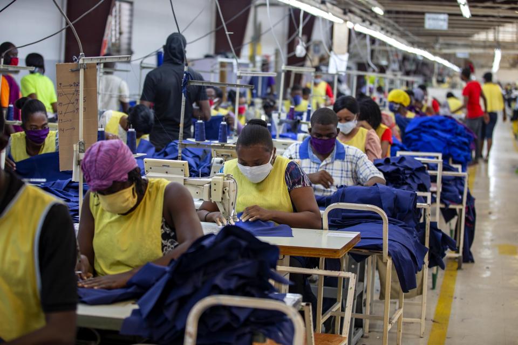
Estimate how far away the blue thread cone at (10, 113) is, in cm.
593.0
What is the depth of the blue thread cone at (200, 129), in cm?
470.3
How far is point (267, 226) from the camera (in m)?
3.275
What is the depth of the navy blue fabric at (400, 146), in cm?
715.2
